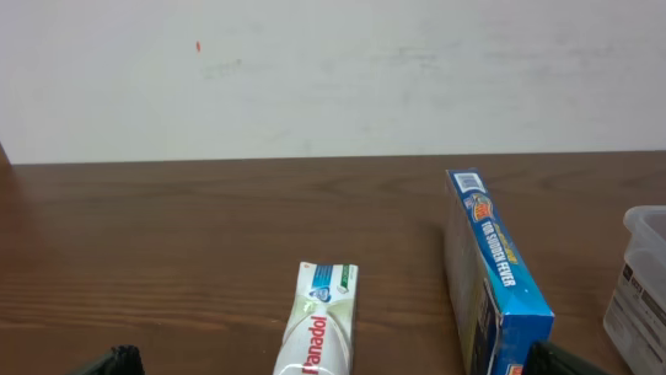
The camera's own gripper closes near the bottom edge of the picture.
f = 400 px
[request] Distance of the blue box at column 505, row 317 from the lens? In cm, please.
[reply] 19.3 cm
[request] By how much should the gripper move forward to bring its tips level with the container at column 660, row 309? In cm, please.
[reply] 11.9 cm
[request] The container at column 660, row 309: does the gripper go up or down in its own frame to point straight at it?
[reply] Down
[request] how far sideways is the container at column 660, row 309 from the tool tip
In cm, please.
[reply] Right: 20.2 cm
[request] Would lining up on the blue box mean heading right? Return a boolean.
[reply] True
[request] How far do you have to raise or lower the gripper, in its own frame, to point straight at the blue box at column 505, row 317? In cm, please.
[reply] Down: 5.4 cm
